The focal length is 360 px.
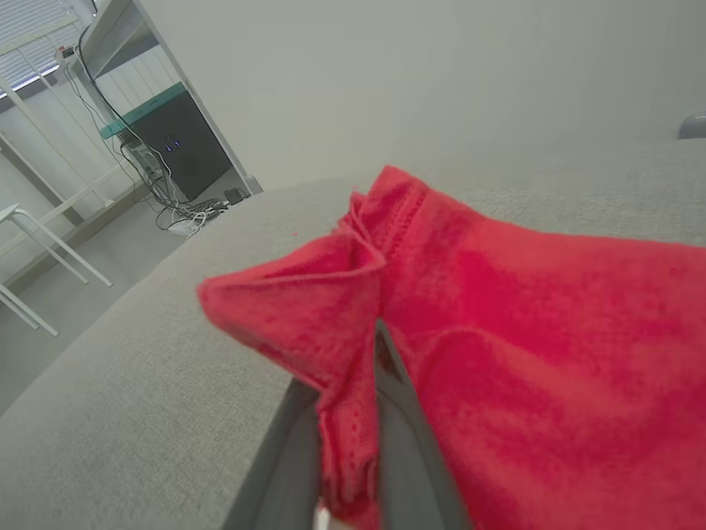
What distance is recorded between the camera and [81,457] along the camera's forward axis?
0.241 m

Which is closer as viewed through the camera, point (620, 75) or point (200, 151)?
point (620, 75)

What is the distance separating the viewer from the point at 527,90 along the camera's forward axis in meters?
0.544

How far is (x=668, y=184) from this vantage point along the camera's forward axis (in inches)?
8.43

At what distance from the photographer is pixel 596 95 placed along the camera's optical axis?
500 millimetres

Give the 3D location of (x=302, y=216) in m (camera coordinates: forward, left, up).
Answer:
(0.423, 0.059, 0.056)

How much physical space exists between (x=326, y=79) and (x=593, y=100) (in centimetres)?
45.4

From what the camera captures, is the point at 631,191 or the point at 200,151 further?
the point at 200,151

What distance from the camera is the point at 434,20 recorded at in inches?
21.90

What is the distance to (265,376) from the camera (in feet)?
0.727

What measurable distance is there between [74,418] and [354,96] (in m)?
0.663

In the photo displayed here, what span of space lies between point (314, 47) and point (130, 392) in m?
0.658

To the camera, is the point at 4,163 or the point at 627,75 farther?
the point at 4,163

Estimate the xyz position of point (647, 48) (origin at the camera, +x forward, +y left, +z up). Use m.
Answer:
(0.441, -0.349, 0.257)

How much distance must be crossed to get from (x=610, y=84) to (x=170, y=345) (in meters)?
0.606

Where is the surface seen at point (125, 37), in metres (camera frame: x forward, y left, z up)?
(1.364, 0.851, 0.851)

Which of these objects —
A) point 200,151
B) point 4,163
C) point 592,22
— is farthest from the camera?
point 4,163

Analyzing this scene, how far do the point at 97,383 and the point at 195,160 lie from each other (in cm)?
192.0

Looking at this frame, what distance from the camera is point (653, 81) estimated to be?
17.95 inches

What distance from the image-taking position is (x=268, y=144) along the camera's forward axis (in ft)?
3.074

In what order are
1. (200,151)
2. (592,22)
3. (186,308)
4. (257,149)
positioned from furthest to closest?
1. (200,151)
2. (257,149)
3. (592,22)
4. (186,308)

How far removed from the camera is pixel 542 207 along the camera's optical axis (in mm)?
246

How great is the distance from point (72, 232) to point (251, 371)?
10.784 feet
